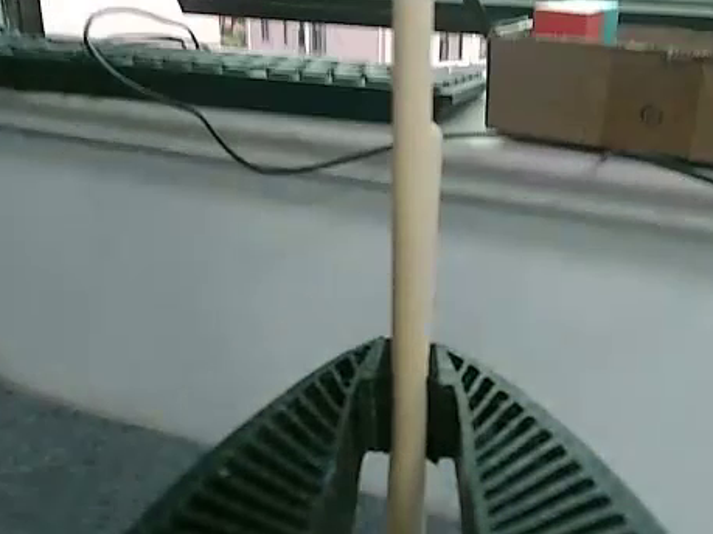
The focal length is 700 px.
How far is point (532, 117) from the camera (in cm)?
34.9
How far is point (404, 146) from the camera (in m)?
0.110
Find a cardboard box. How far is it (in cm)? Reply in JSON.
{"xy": [685, 107], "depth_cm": 31.3}
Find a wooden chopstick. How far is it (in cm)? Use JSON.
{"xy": [409, 84], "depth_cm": 10.8}
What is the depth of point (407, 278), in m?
0.116
